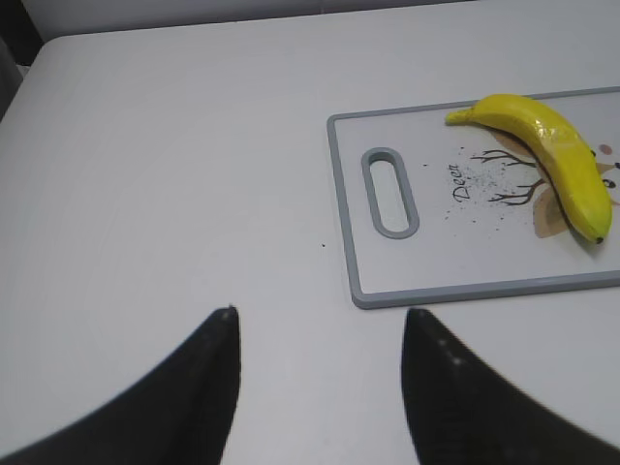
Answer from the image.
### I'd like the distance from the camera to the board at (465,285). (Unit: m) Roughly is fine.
0.37 m

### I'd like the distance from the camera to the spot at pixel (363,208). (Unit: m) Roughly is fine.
0.42 m

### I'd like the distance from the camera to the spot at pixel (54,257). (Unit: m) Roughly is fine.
0.41 m

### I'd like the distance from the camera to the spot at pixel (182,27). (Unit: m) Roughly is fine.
0.64 m

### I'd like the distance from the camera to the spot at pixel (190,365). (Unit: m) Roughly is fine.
0.09 m

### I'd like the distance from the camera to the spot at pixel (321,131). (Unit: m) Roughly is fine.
0.50 m

